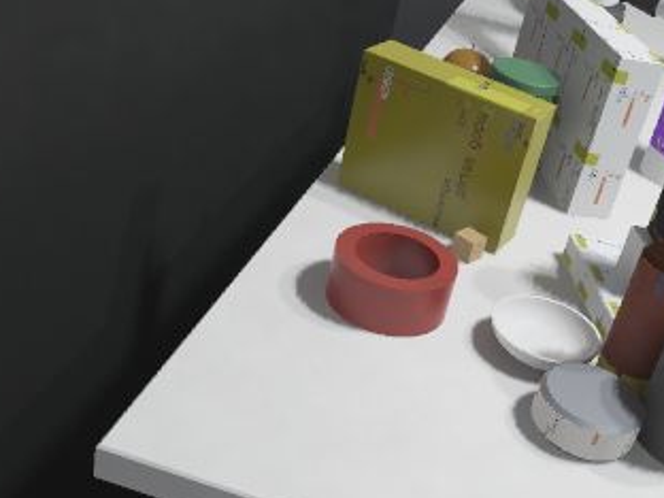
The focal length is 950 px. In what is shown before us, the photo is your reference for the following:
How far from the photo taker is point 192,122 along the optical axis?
3.918 ft

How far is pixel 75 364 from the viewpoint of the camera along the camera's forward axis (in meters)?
1.08

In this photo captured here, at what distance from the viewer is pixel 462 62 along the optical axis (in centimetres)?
126.7

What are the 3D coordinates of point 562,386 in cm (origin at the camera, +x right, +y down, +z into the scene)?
(18.0, 10.7, 72.5)

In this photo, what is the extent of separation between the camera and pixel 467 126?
922mm

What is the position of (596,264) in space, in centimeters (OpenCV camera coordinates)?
(26.2, 1.6, 92.1)

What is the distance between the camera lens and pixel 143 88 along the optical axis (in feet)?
3.37

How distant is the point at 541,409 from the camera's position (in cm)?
71.8

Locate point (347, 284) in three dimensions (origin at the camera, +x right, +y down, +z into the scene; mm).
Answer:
(14, 29, 799)

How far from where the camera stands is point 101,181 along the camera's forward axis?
100.0 cm

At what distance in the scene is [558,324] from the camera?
0.85 meters

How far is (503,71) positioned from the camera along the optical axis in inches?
41.71
